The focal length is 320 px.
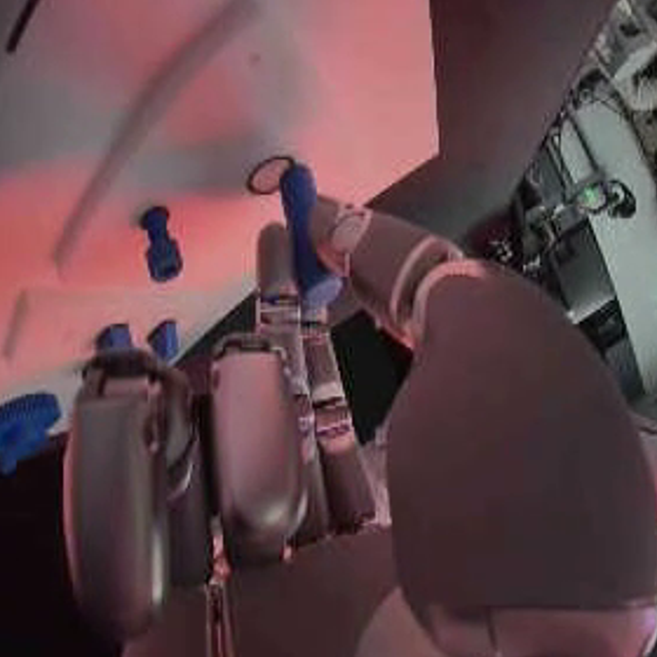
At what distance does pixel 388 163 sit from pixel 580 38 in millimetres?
153

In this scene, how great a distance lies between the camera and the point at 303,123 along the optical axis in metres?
0.12

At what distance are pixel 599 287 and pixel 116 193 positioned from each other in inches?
67.13

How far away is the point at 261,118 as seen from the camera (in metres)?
0.11

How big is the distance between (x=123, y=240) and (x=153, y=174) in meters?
0.03

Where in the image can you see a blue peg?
[299, 233]

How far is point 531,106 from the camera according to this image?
7.83 inches

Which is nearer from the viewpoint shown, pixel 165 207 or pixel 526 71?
pixel 165 207

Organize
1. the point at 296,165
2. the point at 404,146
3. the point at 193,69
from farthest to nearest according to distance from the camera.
1. the point at 404,146
2. the point at 296,165
3. the point at 193,69

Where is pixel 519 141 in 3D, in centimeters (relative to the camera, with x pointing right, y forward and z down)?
(18.3, 25.6, -15.3)

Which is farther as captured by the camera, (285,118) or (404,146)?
(404,146)

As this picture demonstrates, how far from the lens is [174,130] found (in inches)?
3.51

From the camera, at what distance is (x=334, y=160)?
0.15m

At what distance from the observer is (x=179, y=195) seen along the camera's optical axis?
0.12 m

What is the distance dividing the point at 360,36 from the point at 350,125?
1.68 inches

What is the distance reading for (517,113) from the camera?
0.20m

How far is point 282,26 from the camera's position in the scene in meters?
0.08

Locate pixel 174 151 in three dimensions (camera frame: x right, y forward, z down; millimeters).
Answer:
(-53, 96, -47)
